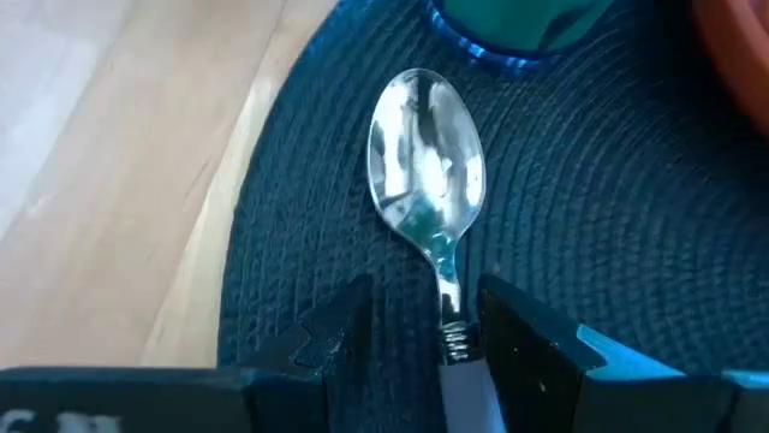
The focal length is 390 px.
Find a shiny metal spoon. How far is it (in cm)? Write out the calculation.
Position in the image: (425, 152)
Edges: (382, 216), (475, 216)
Span in pixels = 475 - 382 = 93 px
Real span ≈ 2.7 cm
Depth = focal length × real span / span in pixels = 390 × 2.7 / 93 = 11.3 cm
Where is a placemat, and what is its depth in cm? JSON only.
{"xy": [620, 227], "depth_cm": 12.3}
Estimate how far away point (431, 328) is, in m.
0.11
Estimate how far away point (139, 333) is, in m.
0.10
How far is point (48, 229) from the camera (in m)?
0.11
